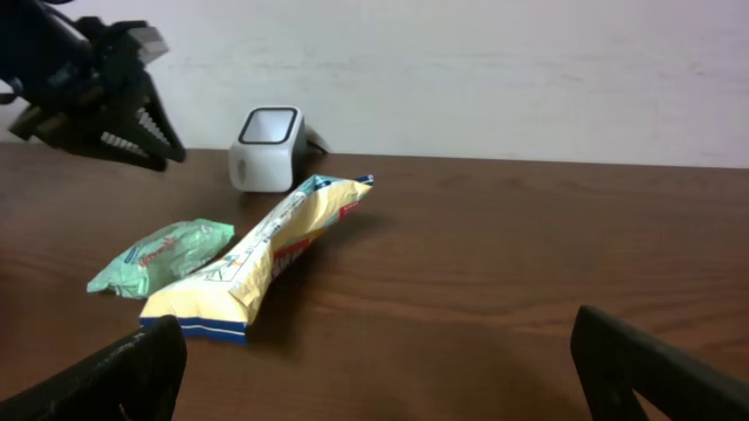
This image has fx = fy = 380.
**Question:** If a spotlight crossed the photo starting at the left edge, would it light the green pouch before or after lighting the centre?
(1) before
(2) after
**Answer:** (1)

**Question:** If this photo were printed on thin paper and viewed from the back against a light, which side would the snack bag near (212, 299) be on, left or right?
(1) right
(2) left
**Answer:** (1)

